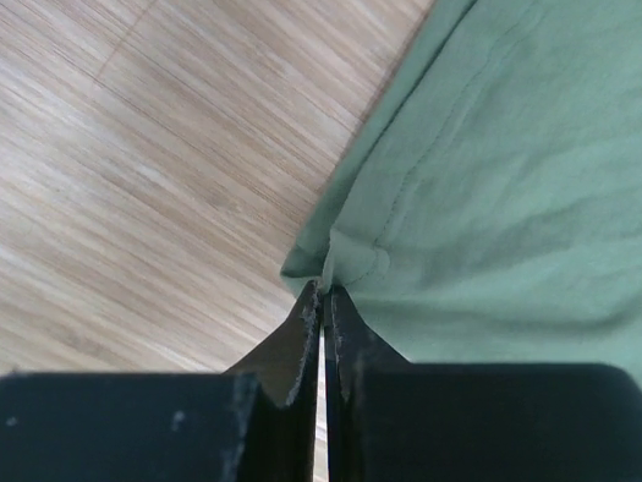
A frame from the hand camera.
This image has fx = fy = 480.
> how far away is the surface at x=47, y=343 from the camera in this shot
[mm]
165 millimeters
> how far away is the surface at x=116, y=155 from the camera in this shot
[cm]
15.0 centimeters
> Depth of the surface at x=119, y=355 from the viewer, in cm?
17.0 centimeters
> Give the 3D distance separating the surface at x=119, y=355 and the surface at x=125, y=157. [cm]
7.0 centimeters
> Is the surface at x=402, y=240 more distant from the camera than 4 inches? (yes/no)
yes
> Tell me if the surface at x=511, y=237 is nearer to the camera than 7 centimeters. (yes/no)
no
